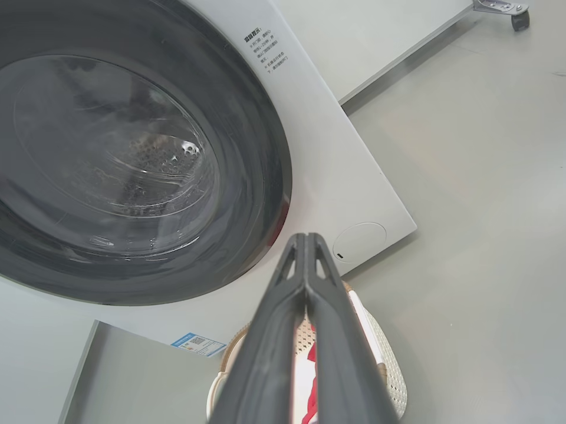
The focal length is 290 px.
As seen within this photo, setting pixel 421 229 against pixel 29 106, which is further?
pixel 421 229

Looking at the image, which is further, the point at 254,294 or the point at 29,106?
the point at 254,294

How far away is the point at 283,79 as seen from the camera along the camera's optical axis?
38.4 cm

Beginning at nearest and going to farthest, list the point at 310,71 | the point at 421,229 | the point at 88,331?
the point at 310,71 → the point at 421,229 → the point at 88,331

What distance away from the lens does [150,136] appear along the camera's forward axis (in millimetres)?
455

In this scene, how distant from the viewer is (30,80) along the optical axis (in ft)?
1.216

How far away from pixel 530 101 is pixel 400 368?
0.652 m

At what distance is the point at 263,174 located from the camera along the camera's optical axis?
0.429m

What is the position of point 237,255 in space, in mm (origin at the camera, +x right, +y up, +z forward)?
(-76, -73, 498)

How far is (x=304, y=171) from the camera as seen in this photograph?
0.457 m

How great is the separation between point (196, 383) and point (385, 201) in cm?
66.4

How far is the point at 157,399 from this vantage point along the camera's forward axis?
80.6 cm

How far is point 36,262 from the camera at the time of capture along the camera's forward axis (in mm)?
492

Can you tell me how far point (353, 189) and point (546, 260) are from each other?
32.3 centimetres

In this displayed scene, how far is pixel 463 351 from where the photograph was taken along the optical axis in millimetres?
396

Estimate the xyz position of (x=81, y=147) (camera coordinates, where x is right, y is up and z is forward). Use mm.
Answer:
(-286, 91, 453)

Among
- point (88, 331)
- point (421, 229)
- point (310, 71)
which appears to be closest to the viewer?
point (310, 71)

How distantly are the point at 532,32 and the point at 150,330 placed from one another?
124.1 centimetres

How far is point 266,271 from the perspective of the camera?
0.567m

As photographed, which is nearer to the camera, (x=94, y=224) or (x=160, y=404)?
(x=94, y=224)

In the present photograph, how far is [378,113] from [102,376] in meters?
1.384

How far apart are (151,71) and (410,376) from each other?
0.559 meters

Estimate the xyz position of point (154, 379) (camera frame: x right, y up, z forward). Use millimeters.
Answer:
(-387, -504, 875)
